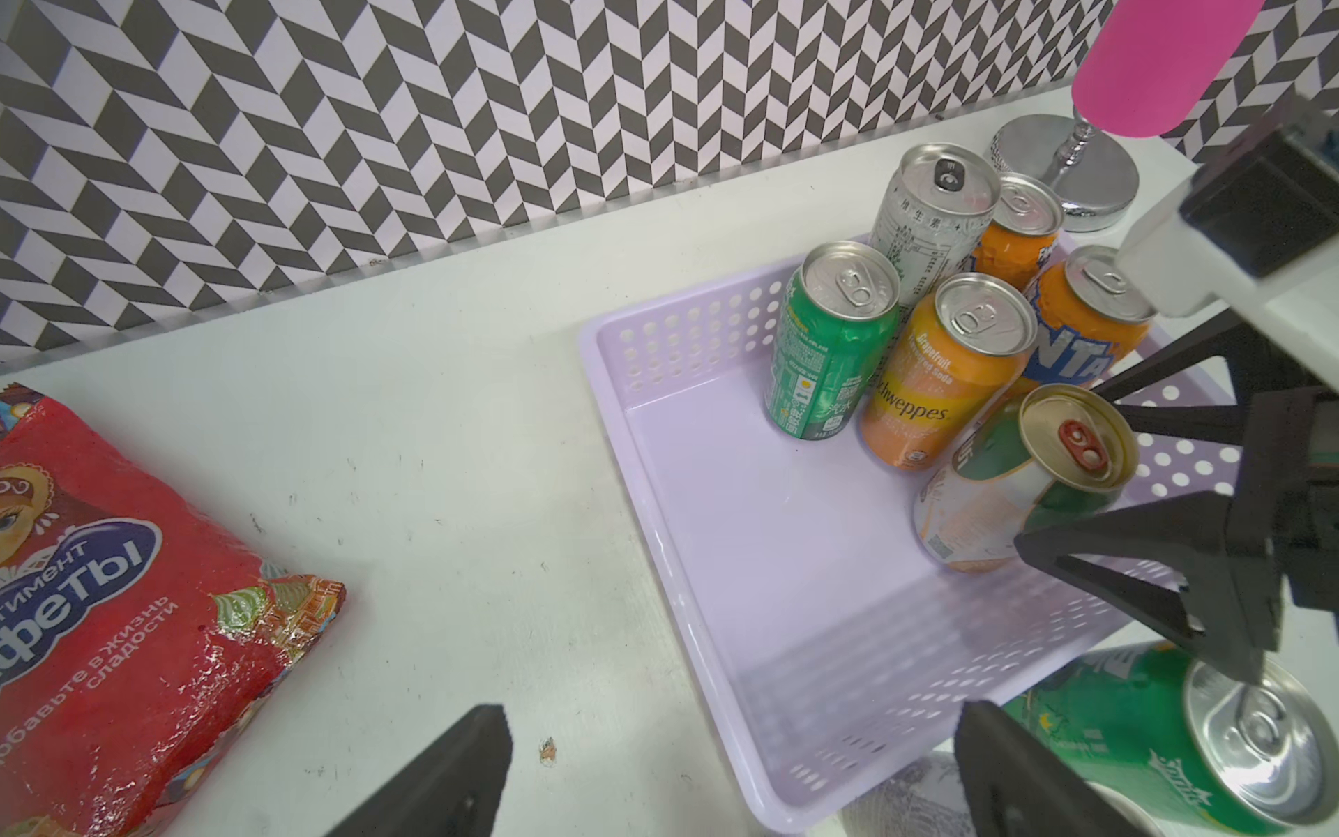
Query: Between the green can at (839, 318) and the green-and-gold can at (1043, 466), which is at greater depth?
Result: The green can.
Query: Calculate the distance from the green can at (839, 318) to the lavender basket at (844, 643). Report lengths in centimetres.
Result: 17.9 centimetres.
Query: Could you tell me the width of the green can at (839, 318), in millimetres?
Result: 60 millimetres.
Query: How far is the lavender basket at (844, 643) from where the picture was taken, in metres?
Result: 0.285 metres.
